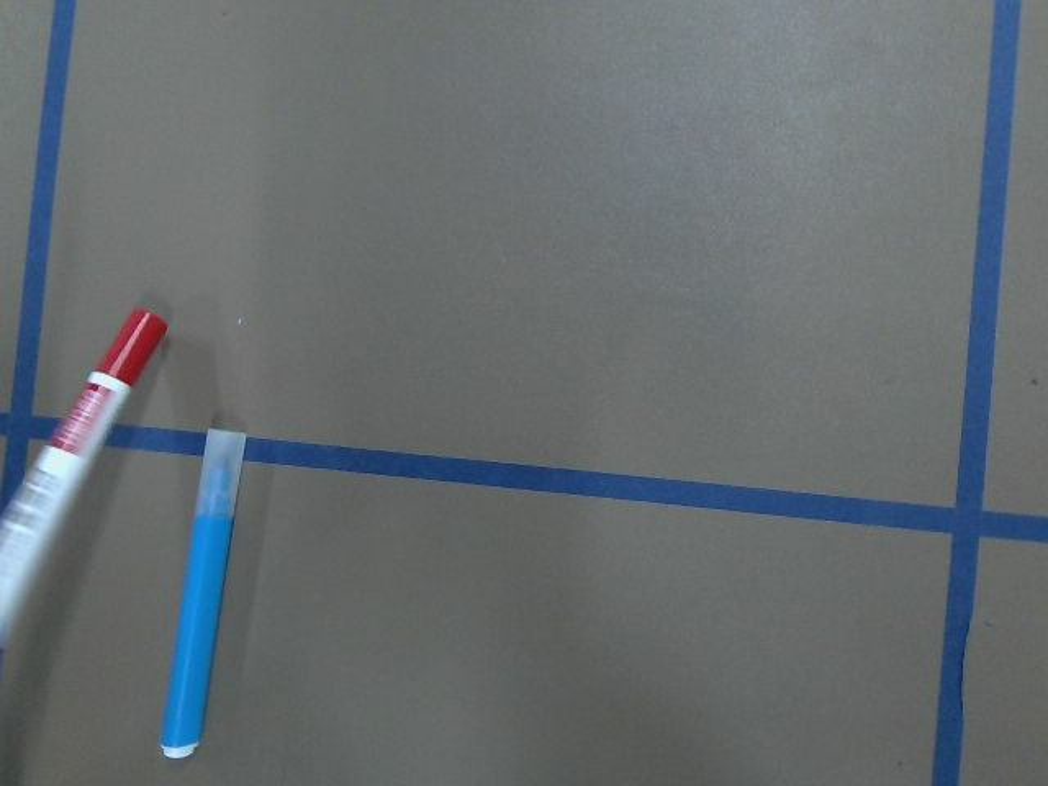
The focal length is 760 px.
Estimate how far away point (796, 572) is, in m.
0.297
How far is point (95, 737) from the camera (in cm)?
31.6
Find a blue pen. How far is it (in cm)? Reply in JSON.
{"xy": [223, 449], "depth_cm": 30.5}
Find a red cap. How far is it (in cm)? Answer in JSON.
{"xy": [140, 336], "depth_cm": 30.7}
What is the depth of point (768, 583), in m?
0.298
